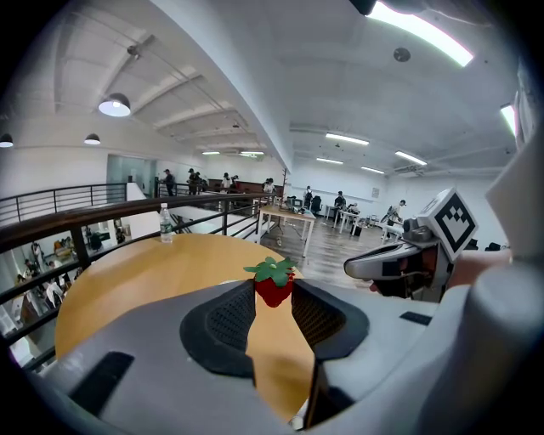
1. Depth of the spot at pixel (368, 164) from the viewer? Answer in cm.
515.1 centimeters
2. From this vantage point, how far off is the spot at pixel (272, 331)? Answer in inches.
11.6 inches
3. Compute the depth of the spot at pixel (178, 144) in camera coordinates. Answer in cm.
491.0 centimeters
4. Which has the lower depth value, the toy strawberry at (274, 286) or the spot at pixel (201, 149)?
the toy strawberry at (274, 286)
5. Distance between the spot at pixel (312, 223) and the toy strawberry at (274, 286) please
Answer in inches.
84.8 inches
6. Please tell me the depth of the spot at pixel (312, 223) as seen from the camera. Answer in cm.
213.6 centimeters
